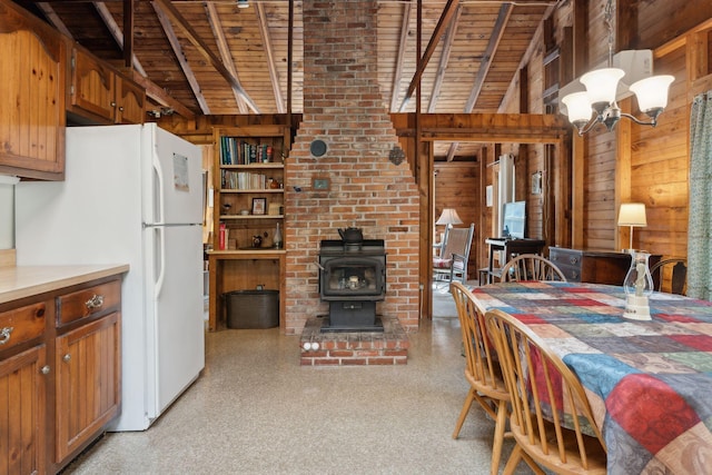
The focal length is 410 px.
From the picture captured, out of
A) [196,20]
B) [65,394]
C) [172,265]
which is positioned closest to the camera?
[65,394]

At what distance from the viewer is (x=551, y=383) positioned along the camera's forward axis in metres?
1.28

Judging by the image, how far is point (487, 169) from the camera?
809cm

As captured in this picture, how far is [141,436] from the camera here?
2.19 meters

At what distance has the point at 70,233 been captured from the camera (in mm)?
2215

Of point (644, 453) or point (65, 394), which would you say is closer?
point (644, 453)

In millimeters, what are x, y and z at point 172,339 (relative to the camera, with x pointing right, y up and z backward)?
(-1117, -625, -2479)

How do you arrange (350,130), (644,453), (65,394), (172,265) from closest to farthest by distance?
(644,453)
(65,394)
(172,265)
(350,130)

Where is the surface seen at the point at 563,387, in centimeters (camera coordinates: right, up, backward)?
(65, -47, -127)

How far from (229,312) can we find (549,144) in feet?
13.9

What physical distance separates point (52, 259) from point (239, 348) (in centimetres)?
182

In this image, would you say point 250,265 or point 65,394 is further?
point 250,265

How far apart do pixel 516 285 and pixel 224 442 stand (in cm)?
194

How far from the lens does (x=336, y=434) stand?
220 cm

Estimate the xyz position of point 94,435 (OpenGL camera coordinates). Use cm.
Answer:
(-128, -97, -198)

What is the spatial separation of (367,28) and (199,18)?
91.5 inches

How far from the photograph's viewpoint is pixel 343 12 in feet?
13.5

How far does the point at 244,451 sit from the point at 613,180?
407 centimetres

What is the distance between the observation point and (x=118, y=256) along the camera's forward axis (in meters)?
2.21

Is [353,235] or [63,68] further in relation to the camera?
[353,235]

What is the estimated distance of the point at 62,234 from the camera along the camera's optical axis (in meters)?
2.22

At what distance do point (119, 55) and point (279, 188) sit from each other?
3262 millimetres

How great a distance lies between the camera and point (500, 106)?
6727 millimetres
